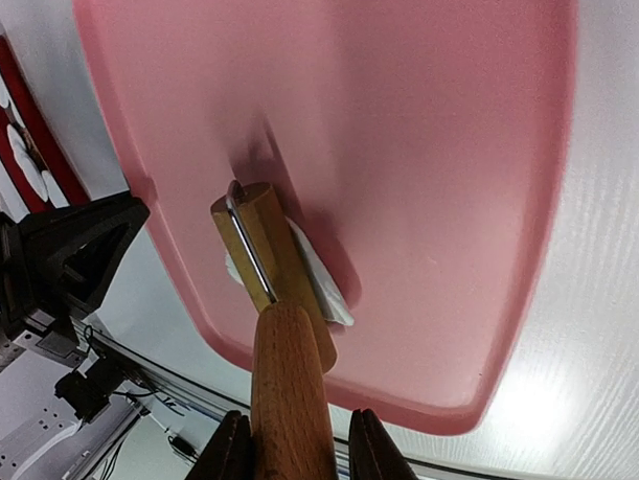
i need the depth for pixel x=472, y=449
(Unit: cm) 22.6 centimeters.
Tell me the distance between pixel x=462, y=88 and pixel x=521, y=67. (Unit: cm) 2.0 centimeters.
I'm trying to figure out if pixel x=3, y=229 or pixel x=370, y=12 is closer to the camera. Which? Pixel x=370, y=12.
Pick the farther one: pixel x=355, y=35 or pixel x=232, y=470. Pixel x=355, y=35.
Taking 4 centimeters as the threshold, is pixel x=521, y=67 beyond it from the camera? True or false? True.
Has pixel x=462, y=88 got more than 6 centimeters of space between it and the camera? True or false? True.
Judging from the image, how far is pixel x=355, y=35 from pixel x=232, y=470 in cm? 12.7 centimeters.
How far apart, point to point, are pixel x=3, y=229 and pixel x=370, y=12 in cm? 23.9 centimeters.
